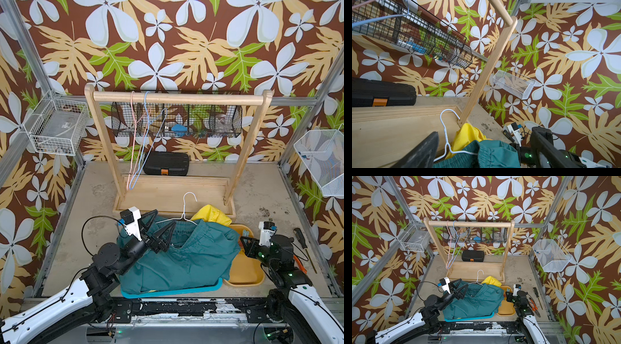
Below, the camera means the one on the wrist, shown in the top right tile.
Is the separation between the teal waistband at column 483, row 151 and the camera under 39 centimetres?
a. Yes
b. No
a.

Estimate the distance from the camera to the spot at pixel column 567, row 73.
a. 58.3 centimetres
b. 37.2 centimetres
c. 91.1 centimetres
a.

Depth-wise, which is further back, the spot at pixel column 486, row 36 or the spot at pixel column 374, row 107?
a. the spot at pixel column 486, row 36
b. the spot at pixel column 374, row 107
a.

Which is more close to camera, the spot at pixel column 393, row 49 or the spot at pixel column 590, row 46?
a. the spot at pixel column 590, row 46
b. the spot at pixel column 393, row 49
b.

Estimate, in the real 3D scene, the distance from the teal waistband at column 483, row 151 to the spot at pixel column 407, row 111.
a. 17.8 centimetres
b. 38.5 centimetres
b.

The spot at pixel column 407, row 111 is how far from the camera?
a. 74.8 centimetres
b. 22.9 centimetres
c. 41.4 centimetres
c.

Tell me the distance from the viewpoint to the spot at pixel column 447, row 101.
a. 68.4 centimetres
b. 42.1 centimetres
a.

